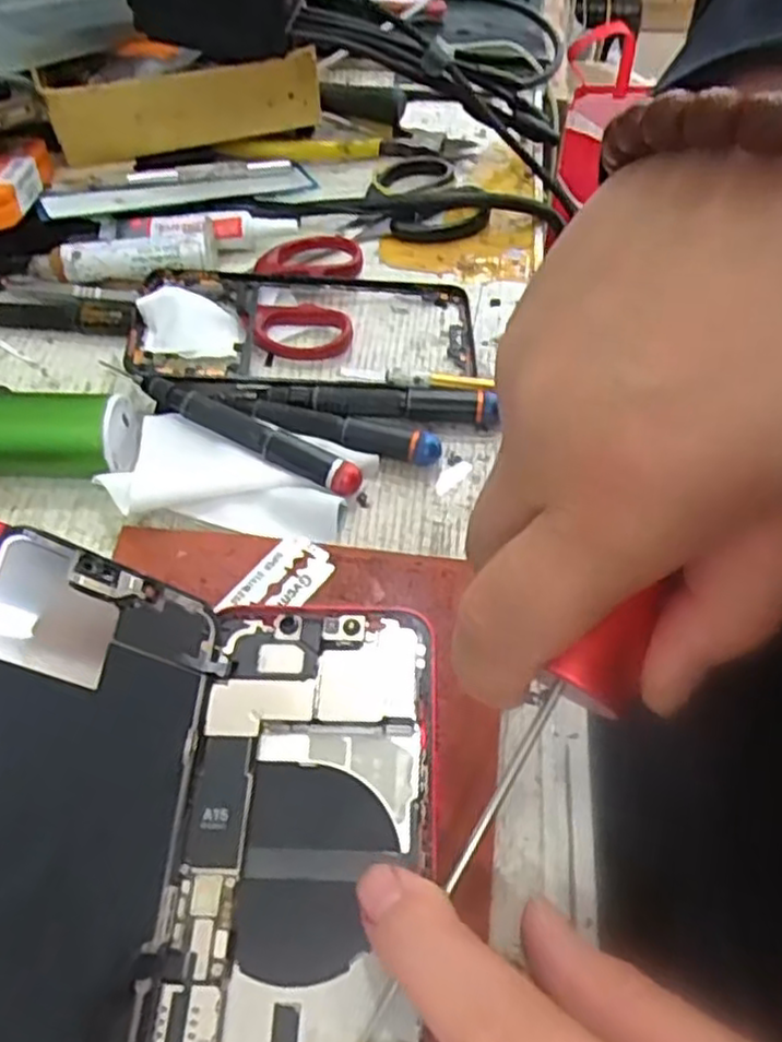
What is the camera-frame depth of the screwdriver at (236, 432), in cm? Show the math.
Edge pixels: (134, 378), (360, 487)
Physical span across the line of sight ≈ 10.5 cm
Span in the image = √((360 − 134)² + (487 − 378)²) = 251 px
Focal length ≈ 780 px
Distance from the camera = focal length × physical span / span in the image = 780 × 10.5 / 251 = 32.6 cm
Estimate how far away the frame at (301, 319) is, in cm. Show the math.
Edge pixels: (133, 321), (473, 341)
Physical span across the line of sight ≈ 16.0 cm
Span in the image = √((473 − 133)² + (341 − 321)²) = 341 px
Distance from the camera = focal length × physical span / span in the image = 780 × 16.0 / 341 = 36.6 cm
